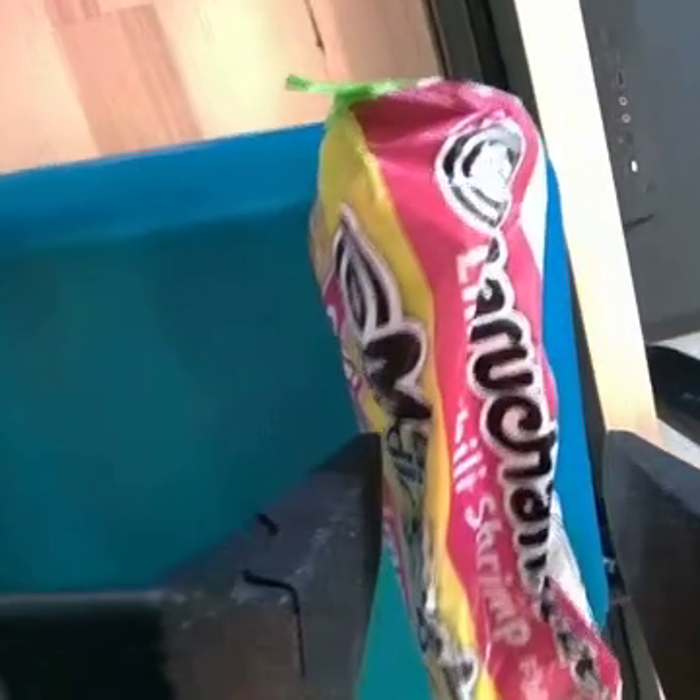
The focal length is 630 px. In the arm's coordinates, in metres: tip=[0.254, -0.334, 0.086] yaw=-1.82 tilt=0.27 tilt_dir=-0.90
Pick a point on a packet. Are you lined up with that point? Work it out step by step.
Packet: pixel (426, 226)
Going straight down, the gripper lands at: (502, 460)
Offset right in the image ≈ -0.017 m
Offset up in the image ≈ 0.039 m
Image right, in the arm's axes = (cos(yaw), sin(yaw)) = (cos(-1.82), sin(-1.82)) = (-0.247, -0.969)
Image up, in the arm's axes = (-sin(yaw), cos(yaw)) = (0.969, -0.247)
Move = offset right * image right + offset up * image up = -0.017 * (-0.247, -0.969) + 0.039 * (0.969, -0.247) = (0.042, 0.007) m
Target = tip + move = (0.254, -0.334) + (0.042, 0.007) = (0.296, -0.327) m
Length of the move = sqrt(0.042^2 + 0.007^2) = 0.043 m
Lined up (within 0.02 m)? 0.043 >= 0.02, so no
